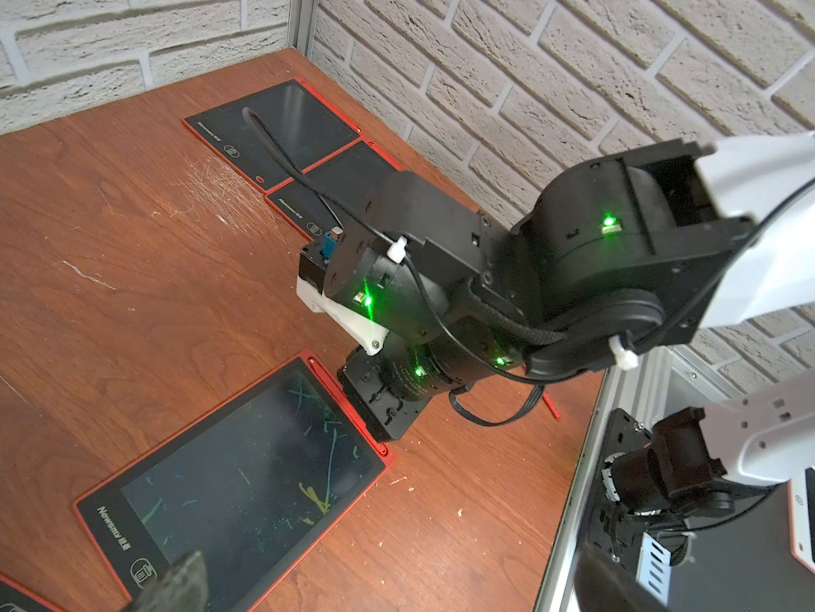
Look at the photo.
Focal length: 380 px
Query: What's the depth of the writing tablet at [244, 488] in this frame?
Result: ~32.0 centimeters
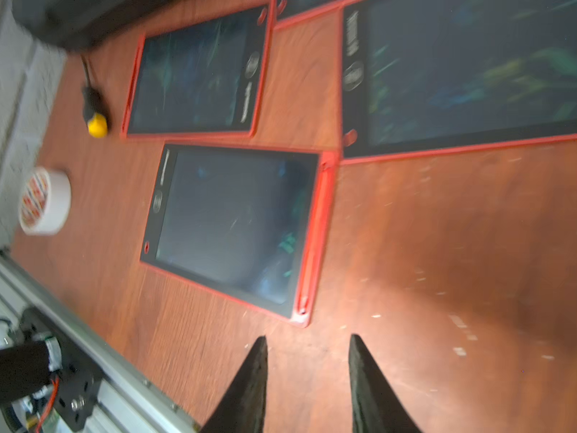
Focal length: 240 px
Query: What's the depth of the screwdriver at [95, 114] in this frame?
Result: ~33.6 centimeters
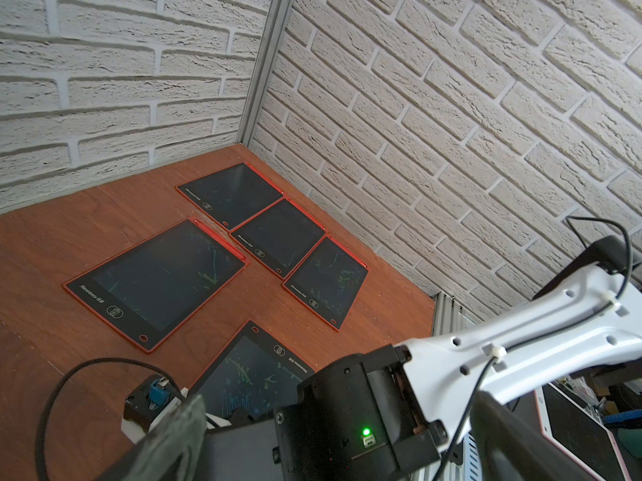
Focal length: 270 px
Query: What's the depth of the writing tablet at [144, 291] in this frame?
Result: ~40.1 centimeters
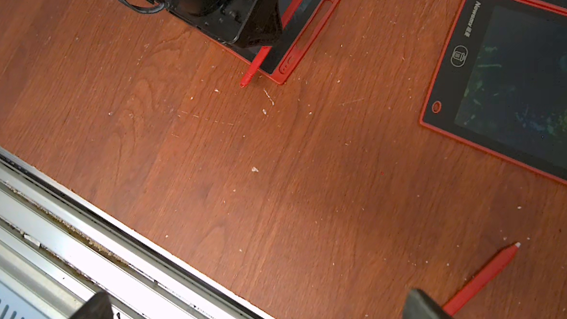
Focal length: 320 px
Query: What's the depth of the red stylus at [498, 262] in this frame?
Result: ~27.1 centimeters
